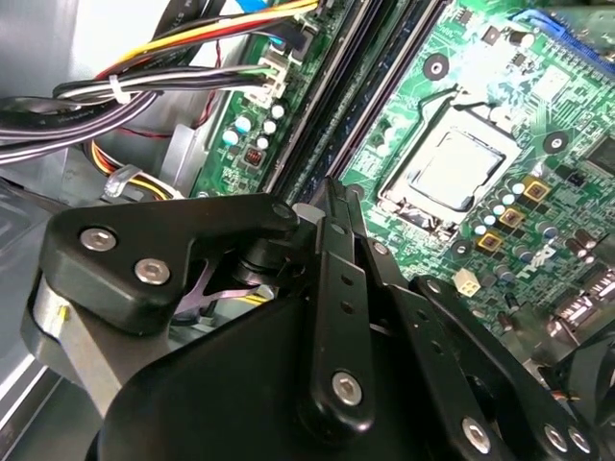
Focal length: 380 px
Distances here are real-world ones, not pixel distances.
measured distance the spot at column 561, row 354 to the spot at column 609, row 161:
117 millimeters
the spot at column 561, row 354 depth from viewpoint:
229 millimeters
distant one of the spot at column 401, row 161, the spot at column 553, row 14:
the spot at column 401, row 161
